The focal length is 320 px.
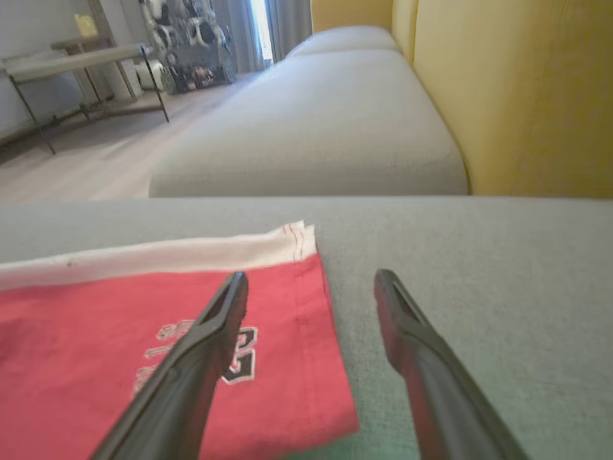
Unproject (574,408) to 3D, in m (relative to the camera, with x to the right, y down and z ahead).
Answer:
(0.124, 0.082, 0.134)

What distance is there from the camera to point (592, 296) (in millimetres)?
188

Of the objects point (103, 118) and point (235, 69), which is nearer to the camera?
point (103, 118)

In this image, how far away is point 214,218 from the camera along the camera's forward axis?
1.054ft

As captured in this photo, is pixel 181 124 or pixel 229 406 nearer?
pixel 229 406

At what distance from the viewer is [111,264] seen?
8.77 inches

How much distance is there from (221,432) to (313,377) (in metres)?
0.043

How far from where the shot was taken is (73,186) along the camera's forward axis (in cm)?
146.2

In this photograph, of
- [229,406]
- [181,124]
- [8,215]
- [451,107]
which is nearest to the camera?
[229,406]

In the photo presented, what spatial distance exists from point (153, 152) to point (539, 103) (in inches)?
69.87

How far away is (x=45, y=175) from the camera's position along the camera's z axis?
5.428 feet

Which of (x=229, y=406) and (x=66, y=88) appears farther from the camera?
(x=66, y=88)

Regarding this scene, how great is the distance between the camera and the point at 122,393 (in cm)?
14.7

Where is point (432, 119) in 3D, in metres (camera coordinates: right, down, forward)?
(0.239, -0.209, 0.611)

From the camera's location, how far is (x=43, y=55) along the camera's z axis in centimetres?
229.7

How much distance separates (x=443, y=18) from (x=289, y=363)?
91.8cm

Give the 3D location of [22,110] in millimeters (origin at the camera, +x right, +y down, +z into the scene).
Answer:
(-1879, -790, 2061)

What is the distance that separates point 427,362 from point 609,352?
159 mm

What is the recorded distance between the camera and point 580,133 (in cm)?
37.1

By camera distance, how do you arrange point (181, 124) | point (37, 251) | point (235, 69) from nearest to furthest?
1. point (37, 251)
2. point (181, 124)
3. point (235, 69)

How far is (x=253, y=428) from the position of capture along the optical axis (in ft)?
0.385

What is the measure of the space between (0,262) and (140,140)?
1.883 metres

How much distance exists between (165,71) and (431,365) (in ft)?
11.983
